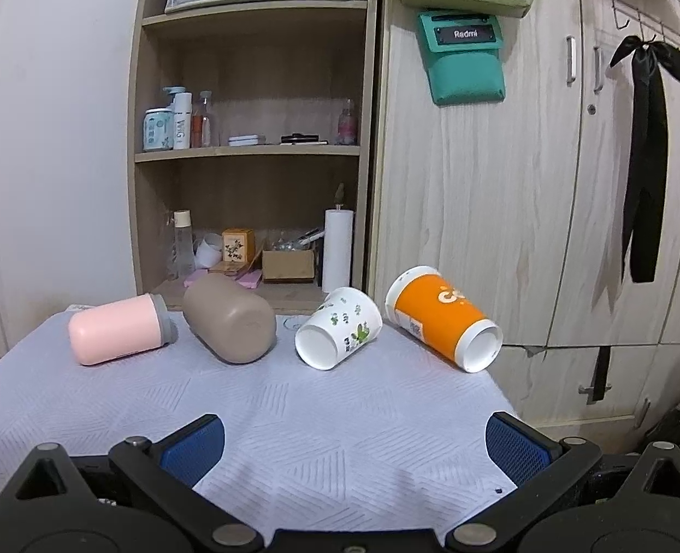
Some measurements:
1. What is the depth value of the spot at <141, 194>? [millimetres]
788 mm from the camera.
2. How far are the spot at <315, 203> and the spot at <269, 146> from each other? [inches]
That's roughly 12.2 in.
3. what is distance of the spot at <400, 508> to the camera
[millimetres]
I'd say 234 mm.
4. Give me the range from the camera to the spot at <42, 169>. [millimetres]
Roughly 1054 mm from the viewpoint.
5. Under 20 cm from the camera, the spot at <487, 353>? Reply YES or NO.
NO
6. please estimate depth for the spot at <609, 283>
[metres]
0.737 m, roughly.
